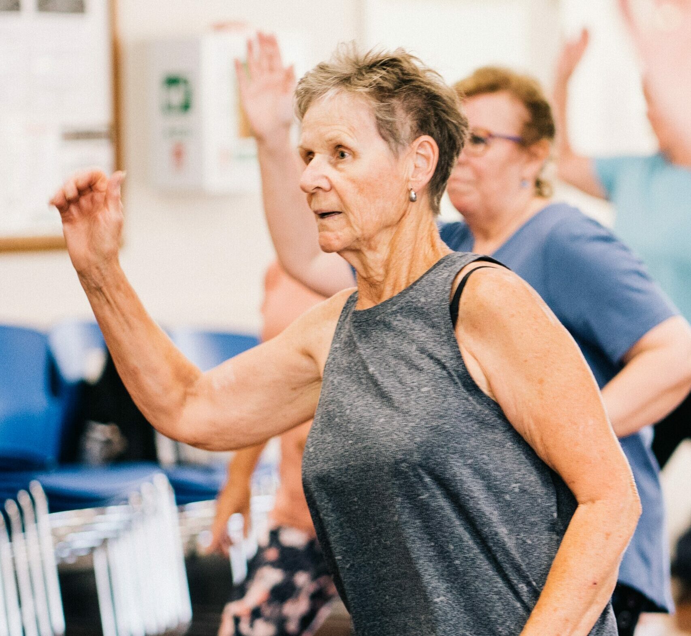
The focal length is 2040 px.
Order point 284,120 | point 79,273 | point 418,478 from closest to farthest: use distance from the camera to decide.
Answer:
point 418,478 → point 79,273 → point 284,120

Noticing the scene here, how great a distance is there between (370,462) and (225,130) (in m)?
7.10

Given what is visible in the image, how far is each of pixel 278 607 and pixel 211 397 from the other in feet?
4.33

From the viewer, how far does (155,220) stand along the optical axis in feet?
32.6

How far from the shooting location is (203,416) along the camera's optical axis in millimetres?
3260

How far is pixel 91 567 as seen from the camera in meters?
9.56

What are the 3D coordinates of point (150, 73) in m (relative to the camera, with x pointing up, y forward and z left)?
(1.16, 9.70, 0.93)

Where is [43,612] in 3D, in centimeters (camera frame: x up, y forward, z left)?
(-116, 809, 119)

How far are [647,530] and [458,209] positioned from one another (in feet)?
2.68

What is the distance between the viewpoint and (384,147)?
274cm

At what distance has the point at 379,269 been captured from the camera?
285 cm

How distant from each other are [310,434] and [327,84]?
1.58 feet

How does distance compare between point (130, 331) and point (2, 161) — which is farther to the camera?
point (2, 161)

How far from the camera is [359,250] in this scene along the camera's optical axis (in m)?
2.85

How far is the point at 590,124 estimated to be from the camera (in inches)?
449

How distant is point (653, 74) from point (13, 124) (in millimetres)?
3268

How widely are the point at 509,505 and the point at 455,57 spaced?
9013 millimetres

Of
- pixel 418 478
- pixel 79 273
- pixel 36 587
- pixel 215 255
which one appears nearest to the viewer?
pixel 418 478

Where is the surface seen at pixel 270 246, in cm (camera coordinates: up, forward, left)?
(36, 1038, 38)

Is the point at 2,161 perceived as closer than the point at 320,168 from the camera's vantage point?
No

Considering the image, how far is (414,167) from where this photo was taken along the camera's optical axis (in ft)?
9.16

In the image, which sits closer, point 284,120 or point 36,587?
point 284,120

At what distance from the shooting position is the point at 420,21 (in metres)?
11.2
